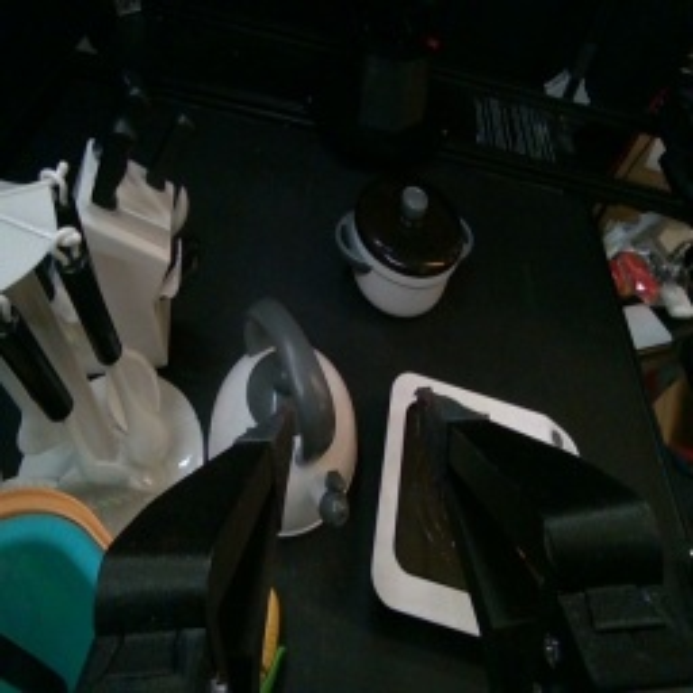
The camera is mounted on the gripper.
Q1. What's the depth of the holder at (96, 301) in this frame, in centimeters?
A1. roughly 22.1cm

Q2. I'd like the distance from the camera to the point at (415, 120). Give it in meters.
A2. roughly 0.619m

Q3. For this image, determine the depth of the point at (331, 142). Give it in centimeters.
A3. roughly 61.1cm

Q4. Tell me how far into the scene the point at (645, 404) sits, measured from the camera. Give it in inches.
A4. roughly 19.2in

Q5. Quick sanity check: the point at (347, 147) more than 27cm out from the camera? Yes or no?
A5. yes

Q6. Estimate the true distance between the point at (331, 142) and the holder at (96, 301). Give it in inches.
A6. roughly 17.9in

